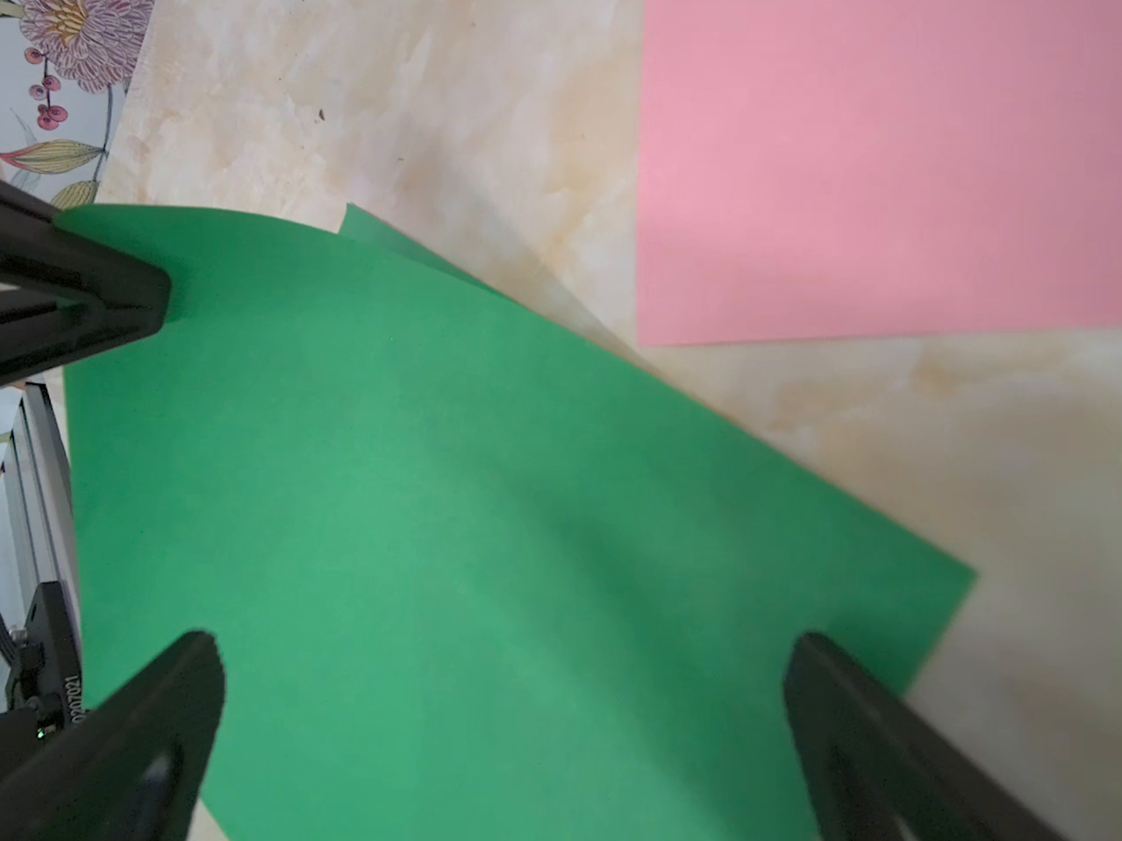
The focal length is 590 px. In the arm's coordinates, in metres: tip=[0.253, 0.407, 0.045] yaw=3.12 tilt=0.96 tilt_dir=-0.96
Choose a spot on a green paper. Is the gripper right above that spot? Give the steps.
Green paper: pixel (502, 567)
Spot straight below the gripper: (587, 651)
Error right in the image ≈ -0.020 m
Error up in the image ≈ 0.013 m
Image right, in the arm's axes = (cos(yaw), sin(yaw)) = (cos(3.12), sin(3.12)) = (-1.000, 0.022)
Image up, in the arm's axes = (-sin(yaw), cos(yaw)) = (-0.022, -1.000)
Move = error right × image right + error up × image up = -0.020 × (-1.000, 0.022) + 0.013 × (-0.022, -1.000) = (0.020, -0.013) m
Goal = tip + move = (0.253, 0.407) + (0.020, -0.013) = (0.273, 0.394) m
Distance to move = √(0.020² + (-0.013)²) = 0.024 m
Lined up (within 0.02 m)? 0.024 ≥ 0.02, so no
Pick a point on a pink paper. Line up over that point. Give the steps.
Pink paper: pixel (1005, 92)
Spot straight below the gripper: (587, 651)
Error right in the image ≈ 0.074 m
Error up in the image ≈ 0.082 m
Image right, in the arm's axes = (cos(yaw), sin(yaw)) = (cos(3.12), sin(3.12)) = (-1.000, 0.022)
Image up, in the arm's axes = (-sin(yaw), cos(yaw)) = (-0.022, -1.000)
Move = error right × image right + error up × image up = 0.074 × (-1.000, 0.022) + 0.082 × (-0.022, -1.000) = (-0.076, -0.080) m
Goal = tip + move = (0.253, 0.407) + (-0.076, -0.080) = (0.177, 0.327) m
Distance to move = √((-0.076)² + (-0.080)²) = 0.110 m
Lined up to begin with (within 0.02 m)? 0.110 ≥ 0.02, so no
